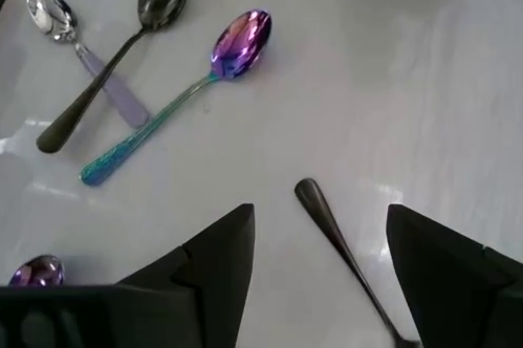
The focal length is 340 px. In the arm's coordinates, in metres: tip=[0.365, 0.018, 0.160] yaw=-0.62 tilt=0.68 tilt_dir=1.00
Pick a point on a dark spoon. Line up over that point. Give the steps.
Dark spoon: pixel (344, 248)
Spot straight below the gripper: (313, 250)
Error right in the picture ≈ 0.022 m
Error up in the picture ≈ 0.001 m
Picture right, in the arm's axes = (cos(yaw), sin(yaw)) = (cos(-0.62), sin(-0.62)) = (0.814, -0.581)
Picture up, in the arm's axes = (-sin(yaw), cos(yaw)) = (0.581, 0.814)
Move = error right × picture right + error up × picture up = 0.022 × (0.814, -0.581) + 0.001 × (0.581, 0.814) = (0.018, -0.012) m
Goal = tip + move = (0.365, 0.018) + (0.018, -0.012) = (0.383, 0.006) m
Distance to move = √(0.018² + (-0.012)²) = 0.022 m
Lined up already (within 0.02 m)? 0.022 ≥ 0.02, so no
